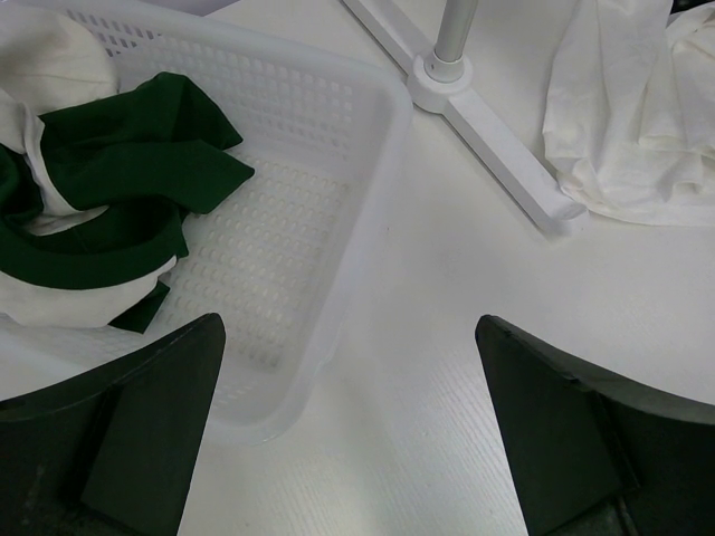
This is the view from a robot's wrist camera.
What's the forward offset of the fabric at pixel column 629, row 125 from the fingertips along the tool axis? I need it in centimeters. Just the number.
27.9

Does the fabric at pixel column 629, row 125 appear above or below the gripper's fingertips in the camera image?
Above

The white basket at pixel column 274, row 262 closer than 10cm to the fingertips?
No

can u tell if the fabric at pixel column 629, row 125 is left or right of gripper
right

